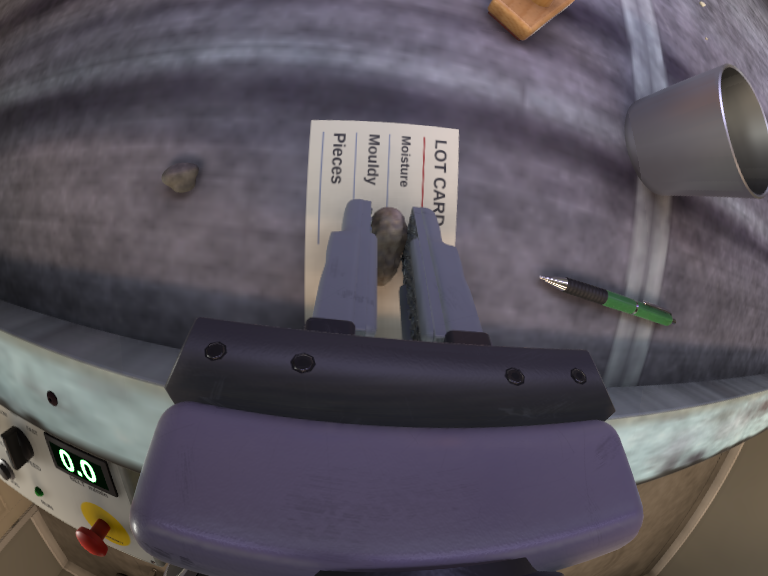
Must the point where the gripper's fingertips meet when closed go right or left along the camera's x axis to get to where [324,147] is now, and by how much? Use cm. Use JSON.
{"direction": "left", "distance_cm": 3.1}

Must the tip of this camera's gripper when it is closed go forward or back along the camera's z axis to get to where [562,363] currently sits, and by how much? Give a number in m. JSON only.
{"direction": "back", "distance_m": 0.081}

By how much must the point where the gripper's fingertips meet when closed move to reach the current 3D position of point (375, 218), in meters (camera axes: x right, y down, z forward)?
(-0.005, -0.004, -0.008)

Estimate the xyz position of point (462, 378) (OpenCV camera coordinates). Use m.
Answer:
(0.015, 0.018, 0.064)

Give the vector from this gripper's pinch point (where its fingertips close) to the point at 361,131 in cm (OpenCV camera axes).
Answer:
(-1.3, -5.2, 0.6)

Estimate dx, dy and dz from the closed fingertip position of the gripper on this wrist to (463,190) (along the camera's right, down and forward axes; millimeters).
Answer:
(40, -24, 16)

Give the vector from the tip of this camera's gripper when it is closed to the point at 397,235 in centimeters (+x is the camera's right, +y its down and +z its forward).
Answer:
(0.4, 0.4, -1.1)

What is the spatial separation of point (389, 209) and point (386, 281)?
3.1 cm

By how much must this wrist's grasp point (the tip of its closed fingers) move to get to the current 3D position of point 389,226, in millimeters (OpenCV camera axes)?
(1, 1, -12)

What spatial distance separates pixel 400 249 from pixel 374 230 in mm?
14

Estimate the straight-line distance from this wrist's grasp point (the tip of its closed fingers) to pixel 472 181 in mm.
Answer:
56

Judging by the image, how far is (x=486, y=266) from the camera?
175 millimetres

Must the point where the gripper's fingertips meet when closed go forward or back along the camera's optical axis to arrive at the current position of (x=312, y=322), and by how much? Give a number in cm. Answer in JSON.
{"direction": "back", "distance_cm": 7.1}

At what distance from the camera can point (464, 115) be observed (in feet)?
0.524

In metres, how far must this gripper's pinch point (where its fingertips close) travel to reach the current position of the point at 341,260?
0.052

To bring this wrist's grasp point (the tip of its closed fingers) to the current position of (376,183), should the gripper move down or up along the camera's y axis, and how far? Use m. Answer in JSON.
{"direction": "up", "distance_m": 0.026}

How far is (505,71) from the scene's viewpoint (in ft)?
0.514

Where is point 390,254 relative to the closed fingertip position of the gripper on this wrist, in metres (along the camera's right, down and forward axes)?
(0.001, 0.012, -0.008)

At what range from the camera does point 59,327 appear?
0.142 m

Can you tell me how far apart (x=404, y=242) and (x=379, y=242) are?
1.1 centimetres
